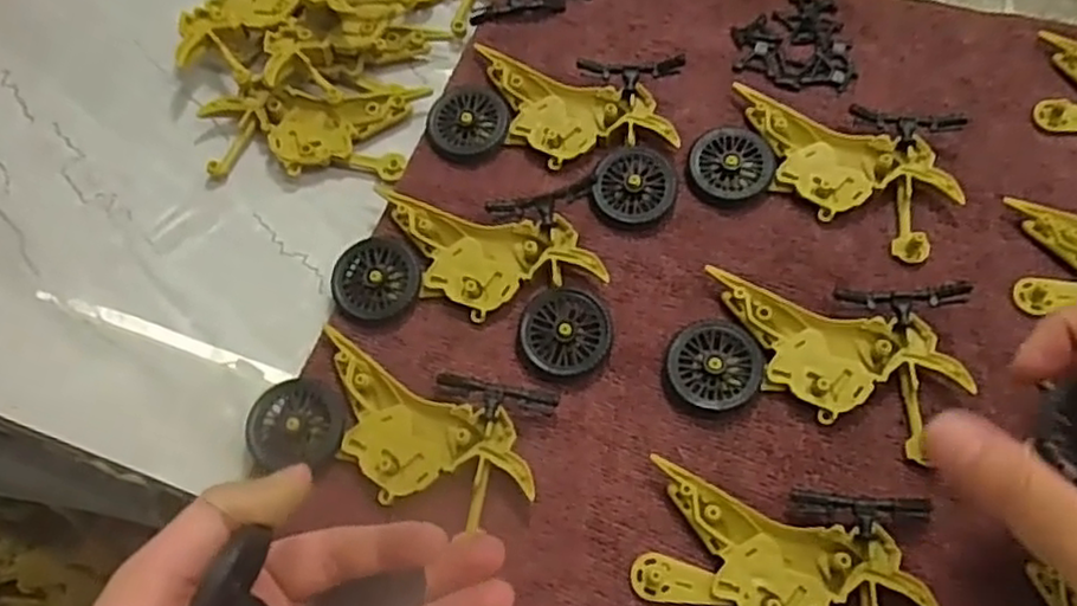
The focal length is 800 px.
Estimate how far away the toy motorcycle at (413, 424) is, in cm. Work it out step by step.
Edge pixels: (324, 327), (532, 501)
True size ≈ 10.5 cm
Size in the image = √((532 - 324)² + (501 - 327)²) = 271 px
Distance = focal length × true size / size in the image = 800 × 10.5 / 271 = 31.0 cm
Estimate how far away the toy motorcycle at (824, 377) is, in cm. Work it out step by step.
Edge pixels: (707, 274), (976, 383)
True size ≈ 11.5 cm
Size in the image = √((976 - 707)² + (383 - 274)²) = 290 px
Distance = focal length × true size / size in the image = 800 × 11.5 / 290 = 31.7 cm
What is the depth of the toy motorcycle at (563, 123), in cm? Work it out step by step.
Edge pixels: (474, 45), (662, 217)
True size ≈ 11.5 cm
Size in the image = √((662 - 474)² + (217 - 45)²) = 255 px
Distance = focal length × true size / size in the image = 800 × 11.5 / 255 = 36.1 cm
